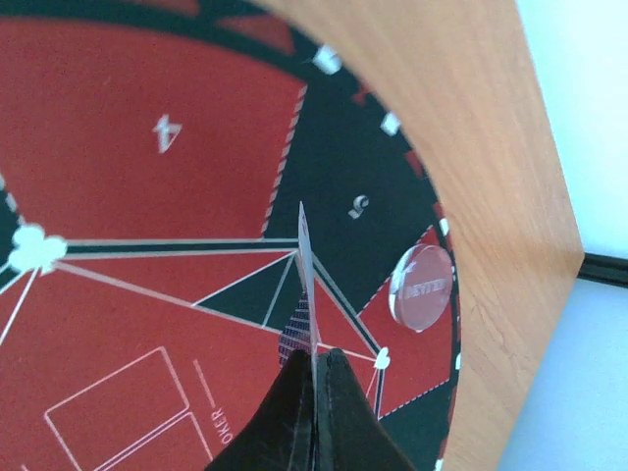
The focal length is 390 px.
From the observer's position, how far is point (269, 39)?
173 mm

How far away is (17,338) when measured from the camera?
130 mm

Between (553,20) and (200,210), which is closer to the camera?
(200,210)

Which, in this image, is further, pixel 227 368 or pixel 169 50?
pixel 227 368

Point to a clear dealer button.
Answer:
(421, 286)

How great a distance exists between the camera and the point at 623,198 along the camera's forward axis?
0.42m

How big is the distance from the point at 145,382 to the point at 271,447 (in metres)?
0.13

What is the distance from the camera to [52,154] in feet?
0.42

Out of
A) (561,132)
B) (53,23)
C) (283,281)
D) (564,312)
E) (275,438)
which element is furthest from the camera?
(564,312)

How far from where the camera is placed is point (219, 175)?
0.17 m

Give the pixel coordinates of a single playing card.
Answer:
(306, 284)

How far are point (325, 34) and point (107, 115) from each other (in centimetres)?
11.4

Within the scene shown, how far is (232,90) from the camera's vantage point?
0.17m

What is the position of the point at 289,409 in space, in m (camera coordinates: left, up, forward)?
(0.004, -0.029, 0.063)

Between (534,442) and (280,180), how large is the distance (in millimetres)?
492

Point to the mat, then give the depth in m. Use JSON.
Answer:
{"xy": [147, 196], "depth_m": 0.150}

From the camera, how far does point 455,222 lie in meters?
0.30

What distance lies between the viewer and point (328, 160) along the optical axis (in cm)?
20.5

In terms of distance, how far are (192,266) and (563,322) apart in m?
0.56

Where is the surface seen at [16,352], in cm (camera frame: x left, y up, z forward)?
(10.2, -4.1, 13.0)
